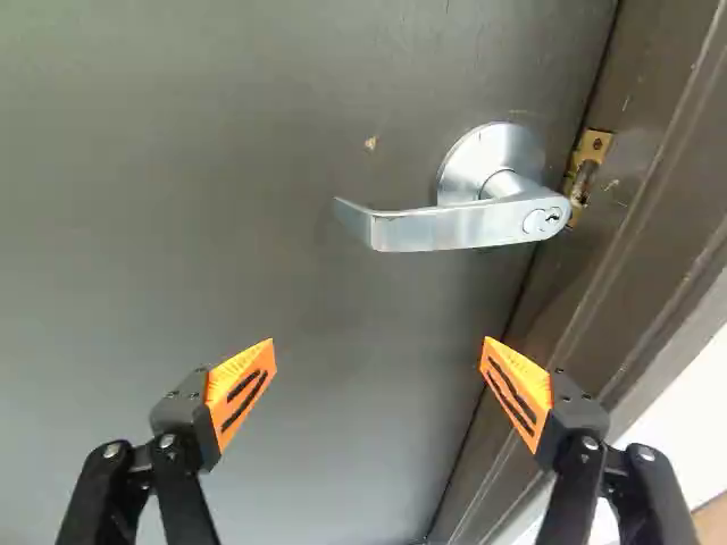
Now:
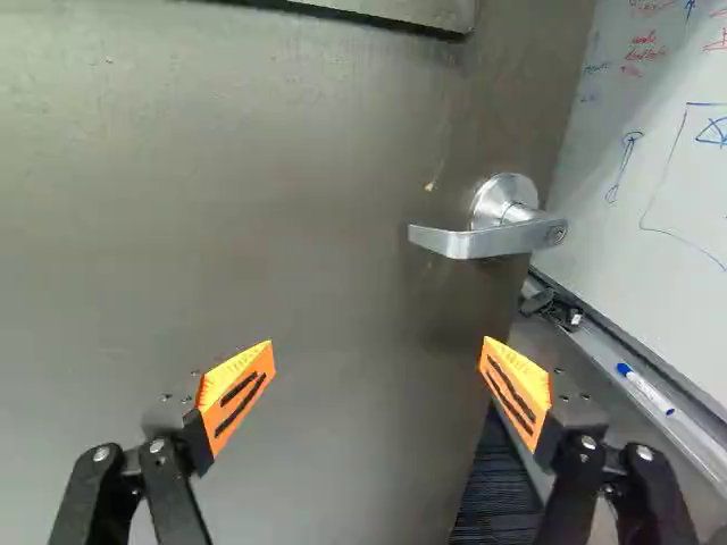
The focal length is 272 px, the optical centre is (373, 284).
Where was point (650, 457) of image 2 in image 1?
on the gripper
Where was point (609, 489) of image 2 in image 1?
on the gripper
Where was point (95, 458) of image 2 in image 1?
on the gripper
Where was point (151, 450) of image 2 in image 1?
on the gripper
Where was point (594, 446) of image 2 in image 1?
on the gripper
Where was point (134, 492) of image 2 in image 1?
on the gripper
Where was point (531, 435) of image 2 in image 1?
on the gripper
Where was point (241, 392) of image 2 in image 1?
on the gripper
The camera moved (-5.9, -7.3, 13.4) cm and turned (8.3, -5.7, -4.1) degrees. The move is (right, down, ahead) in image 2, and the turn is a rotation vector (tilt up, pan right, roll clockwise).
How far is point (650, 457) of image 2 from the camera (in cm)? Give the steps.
In image 1: it moves with the camera, so can't triangulate
Estimated depth ≈ 9.7 cm
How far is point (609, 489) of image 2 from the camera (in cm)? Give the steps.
In image 1: it moves with the camera, so can't triangulate
Estimated depth ≈ 10.2 cm
